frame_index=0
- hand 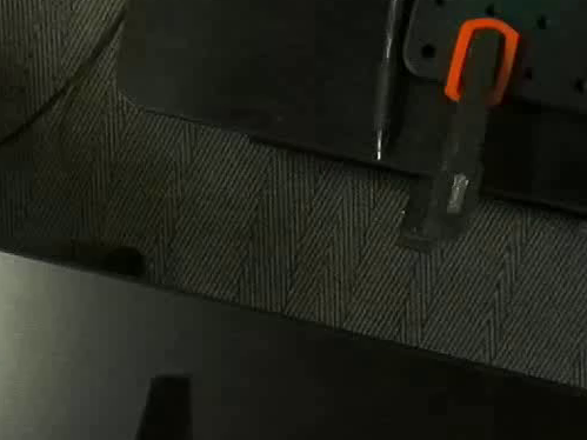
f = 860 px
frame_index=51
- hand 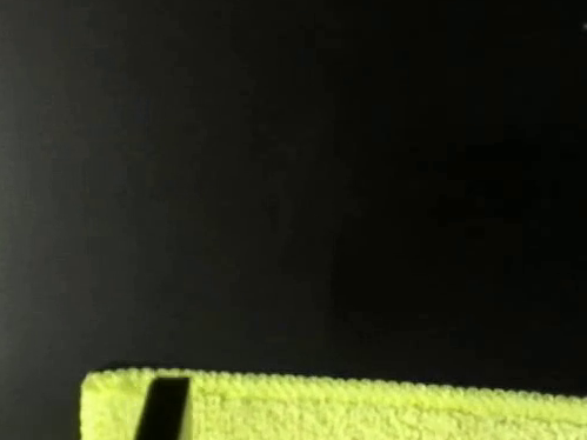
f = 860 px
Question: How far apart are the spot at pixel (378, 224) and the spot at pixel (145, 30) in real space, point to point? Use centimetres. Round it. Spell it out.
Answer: Seven centimetres

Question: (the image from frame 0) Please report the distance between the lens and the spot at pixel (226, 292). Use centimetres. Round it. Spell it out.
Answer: One hundred forty centimetres

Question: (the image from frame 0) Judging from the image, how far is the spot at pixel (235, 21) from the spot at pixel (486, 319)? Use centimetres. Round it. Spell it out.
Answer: One hundred one centimetres

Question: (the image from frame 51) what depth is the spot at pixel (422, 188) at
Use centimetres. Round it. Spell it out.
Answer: Nineteen centimetres

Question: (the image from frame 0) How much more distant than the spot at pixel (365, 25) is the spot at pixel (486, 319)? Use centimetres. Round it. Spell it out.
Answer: Ninety-two centimetres

